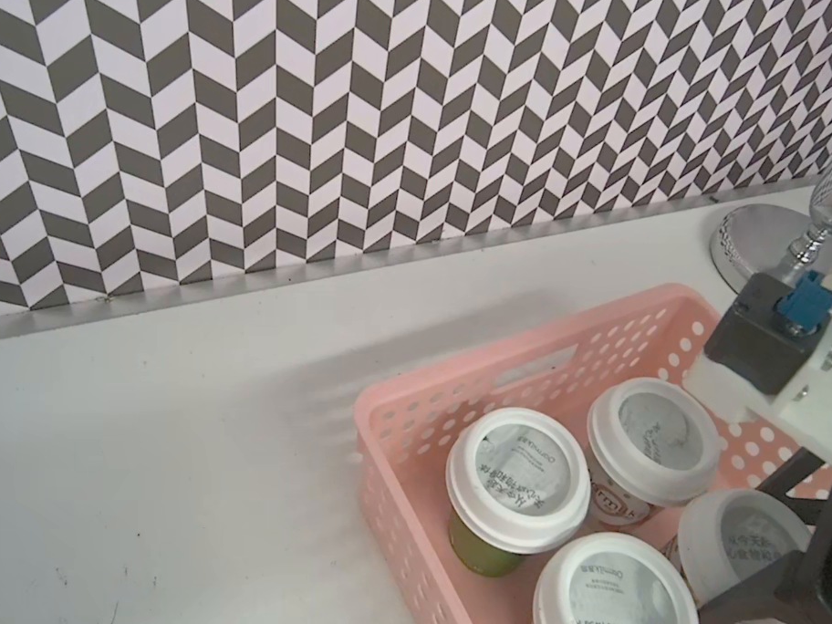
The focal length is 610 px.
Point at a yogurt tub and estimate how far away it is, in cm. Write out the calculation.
Pixel: (515, 461)
Endpoints: (449, 494), (587, 488)
Apparent span = √((587 − 449)² + (494 − 488)²) = 138 px
Actual span ≈ 6.9 cm
Distance from the camera = focal length × actual span / apparent span = 610 × 6.9 / 138 = 30.5 cm
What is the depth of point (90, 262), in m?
0.430
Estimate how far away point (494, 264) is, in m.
0.537
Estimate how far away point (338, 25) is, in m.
0.384
